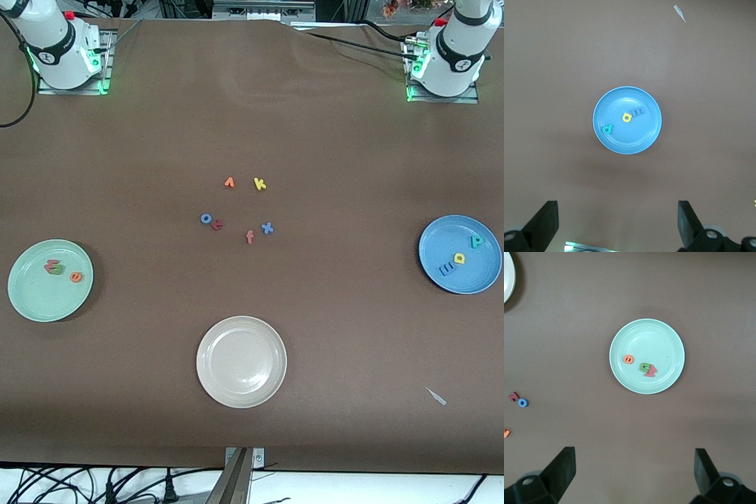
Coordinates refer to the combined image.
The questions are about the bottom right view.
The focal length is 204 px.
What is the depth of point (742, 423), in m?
0.586
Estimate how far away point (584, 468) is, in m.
0.628
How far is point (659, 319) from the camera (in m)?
0.544
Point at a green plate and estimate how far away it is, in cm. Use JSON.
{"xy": [649, 336], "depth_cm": 54.6}
